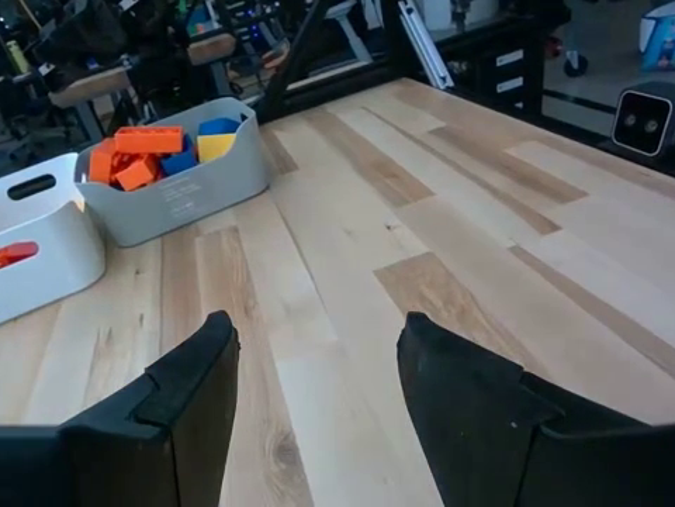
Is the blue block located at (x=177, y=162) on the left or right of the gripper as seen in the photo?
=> left
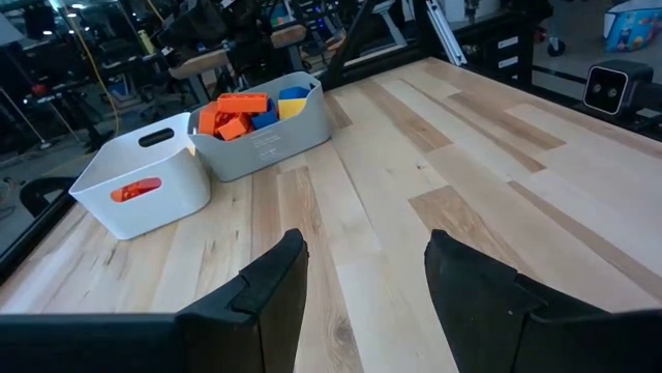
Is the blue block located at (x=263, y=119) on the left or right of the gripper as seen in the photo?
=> left
